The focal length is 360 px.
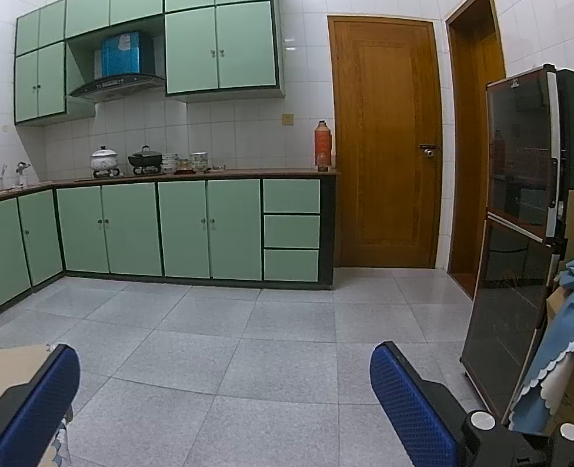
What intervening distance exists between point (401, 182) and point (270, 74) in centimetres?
133.1

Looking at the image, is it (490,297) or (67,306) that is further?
(67,306)

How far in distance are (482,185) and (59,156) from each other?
378.2 cm

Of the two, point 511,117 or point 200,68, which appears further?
point 200,68

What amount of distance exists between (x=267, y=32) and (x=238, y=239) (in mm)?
1445

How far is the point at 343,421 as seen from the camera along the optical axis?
120.7 cm

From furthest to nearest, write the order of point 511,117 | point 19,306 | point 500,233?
point 19,306 → point 500,233 → point 511,117

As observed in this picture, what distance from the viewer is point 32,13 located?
2193 millimetres

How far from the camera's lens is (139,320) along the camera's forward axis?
6.468 ft

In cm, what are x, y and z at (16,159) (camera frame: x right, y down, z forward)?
(-237.2, -68.9, 250.2)

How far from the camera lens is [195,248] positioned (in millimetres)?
2463

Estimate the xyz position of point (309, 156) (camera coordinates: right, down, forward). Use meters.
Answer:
(0.183, -0.604, 2.811)

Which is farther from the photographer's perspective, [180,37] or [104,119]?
[104,119]

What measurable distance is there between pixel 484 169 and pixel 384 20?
142.3 centimetres

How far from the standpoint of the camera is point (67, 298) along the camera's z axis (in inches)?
87.03

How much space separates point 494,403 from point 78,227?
2896 millimetres

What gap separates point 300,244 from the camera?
240.4cm

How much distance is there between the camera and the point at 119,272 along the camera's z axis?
2.557 meters

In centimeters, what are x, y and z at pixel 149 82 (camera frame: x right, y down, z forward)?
(-98.9, -114.4, 238.5)

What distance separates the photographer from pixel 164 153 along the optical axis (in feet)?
9.352

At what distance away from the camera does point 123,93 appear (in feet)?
8.621

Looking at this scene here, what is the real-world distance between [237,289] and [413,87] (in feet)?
6.917

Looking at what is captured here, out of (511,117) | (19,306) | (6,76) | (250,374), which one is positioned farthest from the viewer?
(6,76)
